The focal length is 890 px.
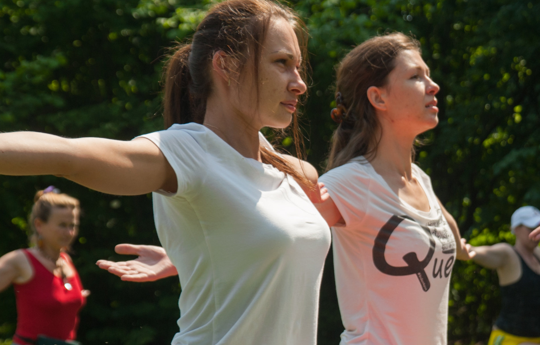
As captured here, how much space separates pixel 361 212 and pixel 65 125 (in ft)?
40.3

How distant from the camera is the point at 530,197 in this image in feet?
41.9

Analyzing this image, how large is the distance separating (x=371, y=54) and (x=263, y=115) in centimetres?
130

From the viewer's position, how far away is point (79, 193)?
17.2 metres

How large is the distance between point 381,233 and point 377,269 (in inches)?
7.1

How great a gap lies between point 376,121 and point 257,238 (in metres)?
1.63

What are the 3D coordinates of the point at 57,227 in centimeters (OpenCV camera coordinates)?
(-208, 56, 914)

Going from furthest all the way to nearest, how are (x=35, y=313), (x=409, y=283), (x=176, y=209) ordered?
(x=35, y=313) → (x=409, y=283) → (x=176, y=209)

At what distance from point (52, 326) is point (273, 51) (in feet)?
20.6

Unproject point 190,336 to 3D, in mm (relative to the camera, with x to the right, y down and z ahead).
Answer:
(-301, 627, 3420)

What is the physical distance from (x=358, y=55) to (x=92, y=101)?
13471 millimetres

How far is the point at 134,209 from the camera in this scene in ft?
56.9

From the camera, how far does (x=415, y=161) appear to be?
17.1m

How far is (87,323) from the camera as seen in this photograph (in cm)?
1722

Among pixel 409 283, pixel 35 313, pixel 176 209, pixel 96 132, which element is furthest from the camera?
pixel 96 132

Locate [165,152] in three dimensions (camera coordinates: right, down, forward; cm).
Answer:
(-37, -7, 329)

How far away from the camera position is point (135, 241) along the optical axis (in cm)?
1730

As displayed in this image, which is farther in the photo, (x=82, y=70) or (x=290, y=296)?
(x=82, y=70)

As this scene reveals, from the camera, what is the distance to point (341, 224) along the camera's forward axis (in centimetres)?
441

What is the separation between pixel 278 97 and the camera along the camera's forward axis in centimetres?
372

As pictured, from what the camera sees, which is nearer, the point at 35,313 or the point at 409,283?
the point at 409,283

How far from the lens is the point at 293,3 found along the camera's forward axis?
1599cm

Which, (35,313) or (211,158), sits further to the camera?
(35,313)
